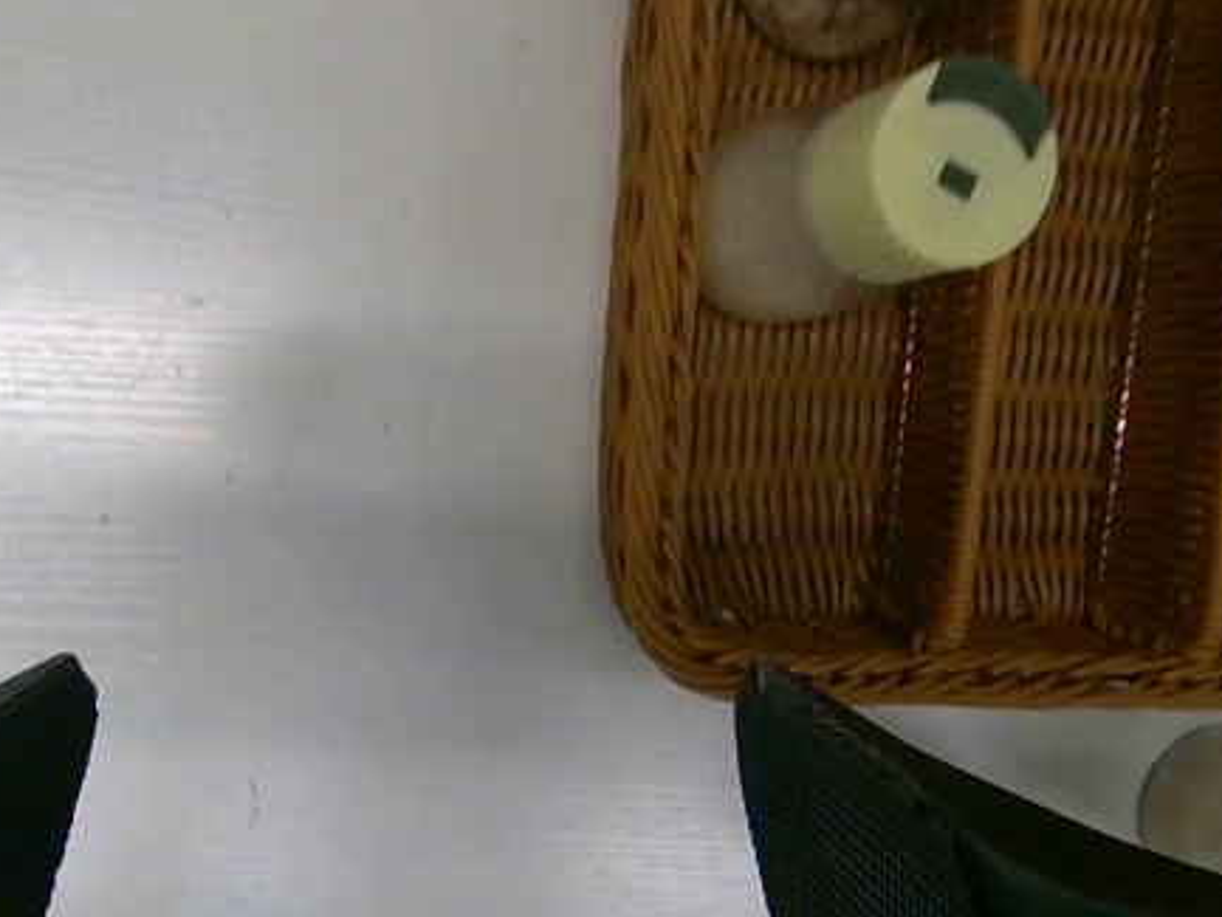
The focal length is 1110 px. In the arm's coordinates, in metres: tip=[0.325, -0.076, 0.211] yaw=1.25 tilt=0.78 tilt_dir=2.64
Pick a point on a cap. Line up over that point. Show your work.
Cap: at (932, 170)
Spot straight below the gripper: (315, 523)
Gap right in the picture ≈ 0.132 m
Gap up in the picture ≈ 0.090 m
Picture right, in the arm's axes = (cos(yaw), sin(yaw)) = (cos(1.25), sin(1.25)) = (0.315, 0.949)
Picture up, in the arm's axes = (-sin(yaw), cos(yaw)) = (-0.949, 0.315)
Move = gap right · picture right + gap up · picture up = 0.132 · (0.315, 0.949) + 0.090 · (-0.949, 0.315) = (-0.044, 0.154) m
Target = tip + move = (0.325, -0.076) + (-0.044, 0.154) = (0.281, 0.078) m
Length of the move = √((-0.044)² + 0.154²) = 0.160 m
Lined up already (within 0.02 m)? 0.160 ≥ 0.02, so no
